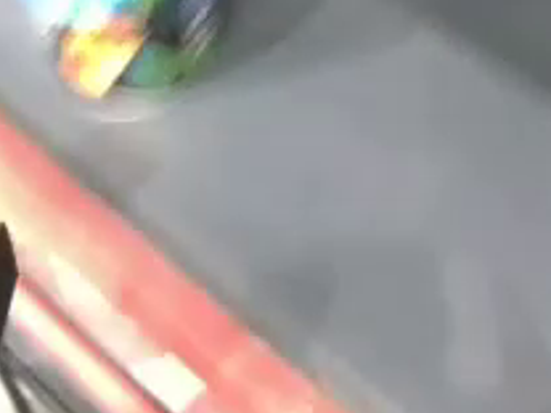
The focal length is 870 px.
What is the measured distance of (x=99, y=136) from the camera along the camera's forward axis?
1.111ft

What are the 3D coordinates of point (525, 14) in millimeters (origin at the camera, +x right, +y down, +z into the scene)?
(104, -79, 368)

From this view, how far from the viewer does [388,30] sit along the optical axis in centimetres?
36.6

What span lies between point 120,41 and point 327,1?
9.5cm

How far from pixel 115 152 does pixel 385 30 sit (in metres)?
0.12

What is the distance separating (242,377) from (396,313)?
58 millimetres

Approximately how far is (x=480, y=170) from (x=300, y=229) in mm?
72

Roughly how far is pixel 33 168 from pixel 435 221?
15.3 cm

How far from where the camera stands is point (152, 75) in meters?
0.35

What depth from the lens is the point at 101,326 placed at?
12.27 inches

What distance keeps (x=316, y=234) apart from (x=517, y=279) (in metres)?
0.07

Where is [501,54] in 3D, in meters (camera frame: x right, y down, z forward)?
(0.092, -0.061, 0.357)

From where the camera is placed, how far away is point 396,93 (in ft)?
1.14

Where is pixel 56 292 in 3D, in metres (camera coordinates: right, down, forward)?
(-0.081, 0.032, 0.320)

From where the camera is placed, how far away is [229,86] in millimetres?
353

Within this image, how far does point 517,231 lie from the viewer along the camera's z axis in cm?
31.4

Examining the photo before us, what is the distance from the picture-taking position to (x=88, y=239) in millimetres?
321

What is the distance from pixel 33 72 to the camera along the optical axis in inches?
13.93
